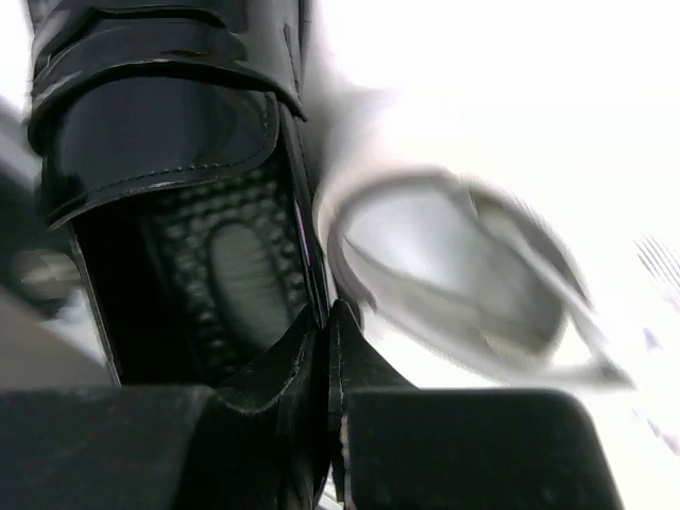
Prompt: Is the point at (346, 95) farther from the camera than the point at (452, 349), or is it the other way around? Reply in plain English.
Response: I think the point at (452, 349).

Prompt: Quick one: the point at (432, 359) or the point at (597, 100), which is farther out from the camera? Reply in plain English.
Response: The point at (432, 359) is the more distant one.

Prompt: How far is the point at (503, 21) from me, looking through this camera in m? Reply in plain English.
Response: About 0.159 m.

